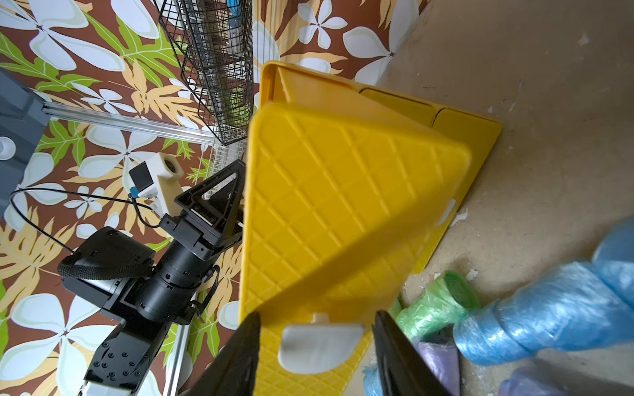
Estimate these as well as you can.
Which is the closer of the two, the blue roll at <548, 309> or the drawer at <343, 191>? -> the drawer
Which is the closer of the two, the surface at <464, 159> or the surface at <135, 62>? -> the surface at <464, 159>
Which is the closer of the two, the surface at <354, 172> or the surface at <82, 333>? -> the surface at <354, 172>
